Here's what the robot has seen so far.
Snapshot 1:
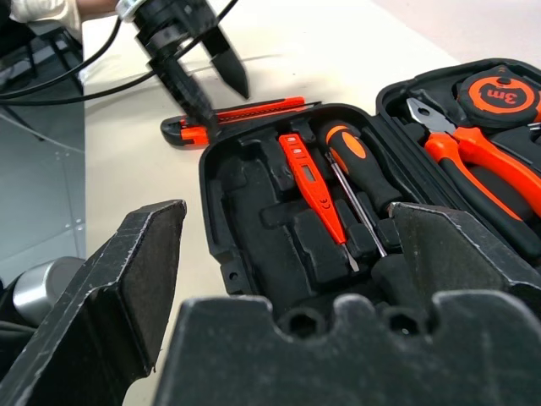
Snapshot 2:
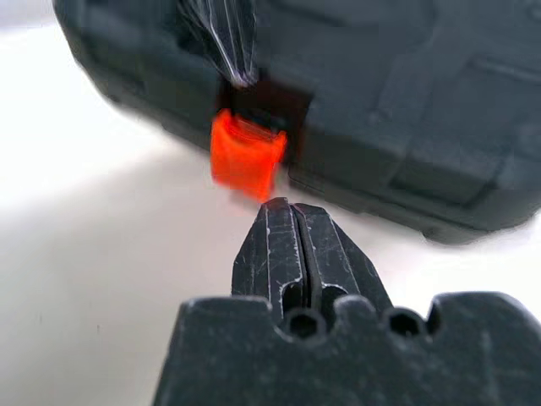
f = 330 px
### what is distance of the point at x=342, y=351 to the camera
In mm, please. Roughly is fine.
approximately 47 millimeters

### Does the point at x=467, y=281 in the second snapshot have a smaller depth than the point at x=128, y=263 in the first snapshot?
no

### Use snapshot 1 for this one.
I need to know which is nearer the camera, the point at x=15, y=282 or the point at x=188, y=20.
the point at x=188, y=20

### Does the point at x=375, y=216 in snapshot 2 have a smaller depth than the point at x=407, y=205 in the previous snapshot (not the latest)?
no

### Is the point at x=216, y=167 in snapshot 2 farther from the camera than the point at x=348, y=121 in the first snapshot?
no

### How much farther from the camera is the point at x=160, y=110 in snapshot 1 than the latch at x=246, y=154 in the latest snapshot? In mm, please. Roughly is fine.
222 millimeters

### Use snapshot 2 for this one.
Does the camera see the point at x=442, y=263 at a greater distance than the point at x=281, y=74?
yes

